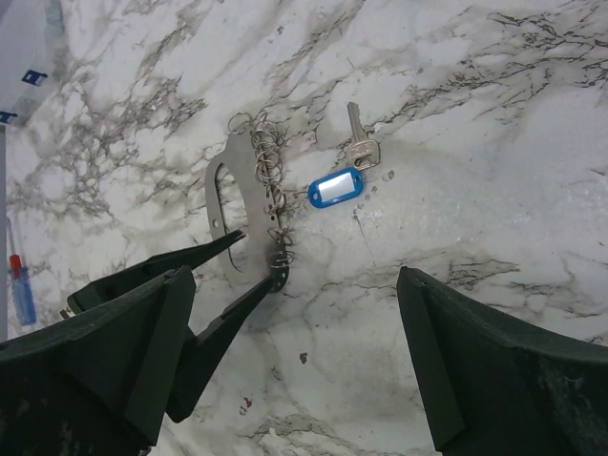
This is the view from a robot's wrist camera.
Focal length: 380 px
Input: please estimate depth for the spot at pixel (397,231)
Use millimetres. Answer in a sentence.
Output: From where the picture was taken, the spot at pixel (397,231) is about 257 millimetres away.
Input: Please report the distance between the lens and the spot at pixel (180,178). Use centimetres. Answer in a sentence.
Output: From the lens, the spot at pixel (180,178) is about 39.2 centimetres away.
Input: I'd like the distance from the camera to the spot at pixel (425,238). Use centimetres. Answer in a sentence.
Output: In this image, the depth of the spot at pixel (425,238) is roughly 24.6 centimetres.
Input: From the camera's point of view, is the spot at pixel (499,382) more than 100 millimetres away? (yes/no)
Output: No.
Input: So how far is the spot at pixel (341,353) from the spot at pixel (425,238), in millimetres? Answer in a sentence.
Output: Measured in 3D, the distance from the spot at pixel (341,353) to the spot at pixel (425,238) is 107 millimetres.
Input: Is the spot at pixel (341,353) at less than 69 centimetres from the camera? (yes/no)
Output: Yes.
